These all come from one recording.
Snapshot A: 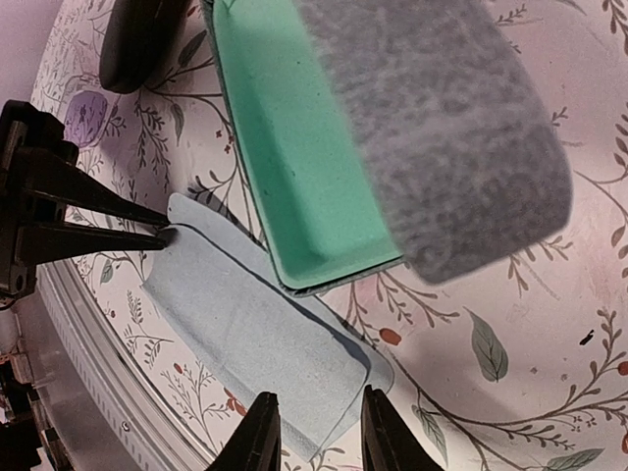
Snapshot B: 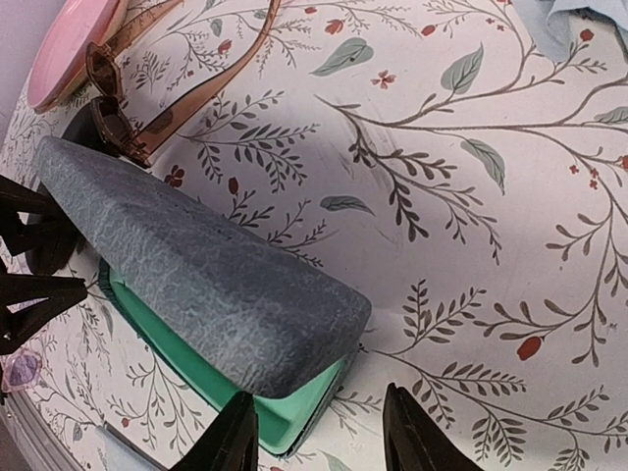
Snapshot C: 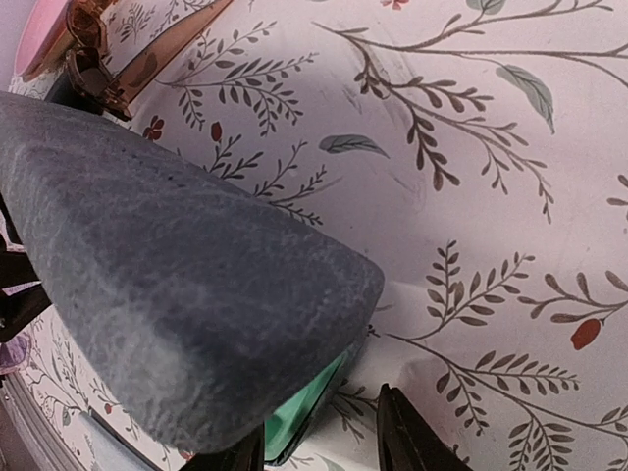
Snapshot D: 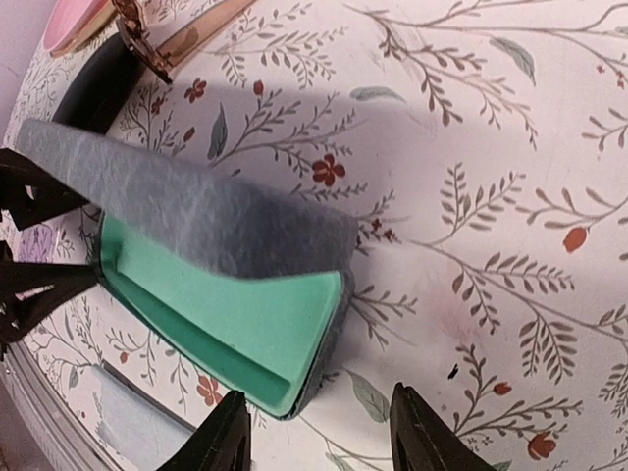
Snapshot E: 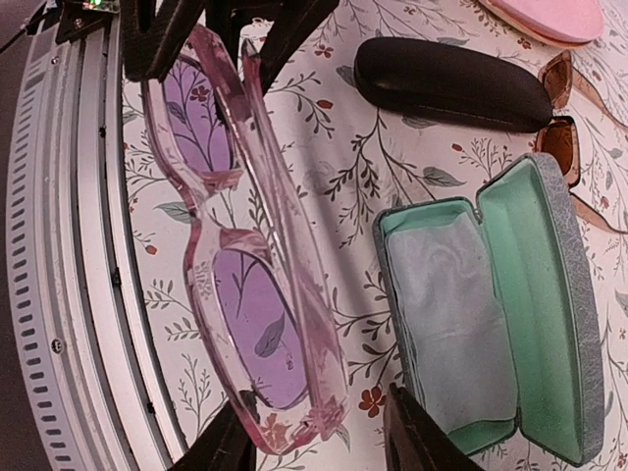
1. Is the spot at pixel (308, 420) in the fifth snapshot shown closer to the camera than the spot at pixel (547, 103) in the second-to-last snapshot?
Yes
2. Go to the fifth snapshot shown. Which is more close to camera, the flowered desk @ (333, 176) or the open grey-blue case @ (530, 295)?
The open grey-blue case
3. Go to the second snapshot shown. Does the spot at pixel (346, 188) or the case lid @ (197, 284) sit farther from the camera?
The spot at pixel (346, 188)
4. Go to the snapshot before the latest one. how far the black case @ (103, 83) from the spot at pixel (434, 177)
Roughly 21.9 cm
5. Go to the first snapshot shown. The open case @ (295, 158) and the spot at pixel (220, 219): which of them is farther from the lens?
The spot at pixel (220, 219)
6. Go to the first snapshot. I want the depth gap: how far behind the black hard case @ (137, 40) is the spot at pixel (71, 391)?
Roughly 17.1 cm
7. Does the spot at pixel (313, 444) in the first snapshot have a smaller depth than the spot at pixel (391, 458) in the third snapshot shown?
No
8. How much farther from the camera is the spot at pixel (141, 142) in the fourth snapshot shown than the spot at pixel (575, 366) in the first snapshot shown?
11.5 cm
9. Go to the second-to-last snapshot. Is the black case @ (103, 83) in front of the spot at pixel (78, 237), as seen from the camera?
Yes
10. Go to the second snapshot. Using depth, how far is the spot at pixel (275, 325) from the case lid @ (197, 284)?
Roughly 1.9 cm
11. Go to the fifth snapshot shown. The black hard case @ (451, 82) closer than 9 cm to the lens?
No
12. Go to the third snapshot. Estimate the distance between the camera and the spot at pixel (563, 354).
Roughly 7.7 cm
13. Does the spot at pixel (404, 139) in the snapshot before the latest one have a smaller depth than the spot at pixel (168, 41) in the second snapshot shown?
Yes
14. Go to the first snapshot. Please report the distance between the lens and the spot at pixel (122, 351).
Roughly 21.9 cm
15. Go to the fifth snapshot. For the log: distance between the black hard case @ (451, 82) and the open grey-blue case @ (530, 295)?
Roughly 14.3 cm
